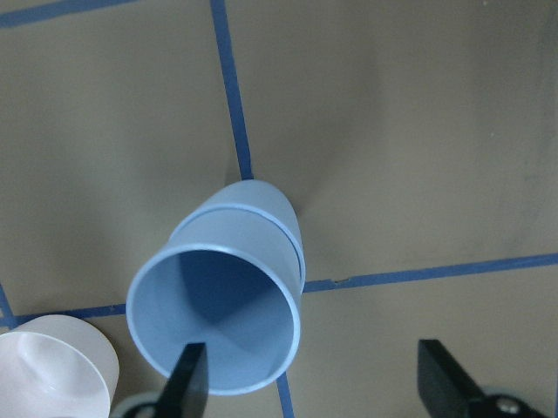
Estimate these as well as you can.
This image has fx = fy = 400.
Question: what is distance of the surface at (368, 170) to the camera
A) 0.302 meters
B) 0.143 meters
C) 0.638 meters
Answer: A

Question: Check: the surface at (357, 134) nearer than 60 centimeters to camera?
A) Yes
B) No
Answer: A

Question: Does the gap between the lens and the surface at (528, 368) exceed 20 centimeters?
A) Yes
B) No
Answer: A

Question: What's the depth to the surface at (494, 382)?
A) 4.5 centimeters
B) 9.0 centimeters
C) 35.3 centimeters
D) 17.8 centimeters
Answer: C

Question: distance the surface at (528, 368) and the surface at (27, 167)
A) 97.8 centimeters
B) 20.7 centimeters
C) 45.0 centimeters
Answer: C

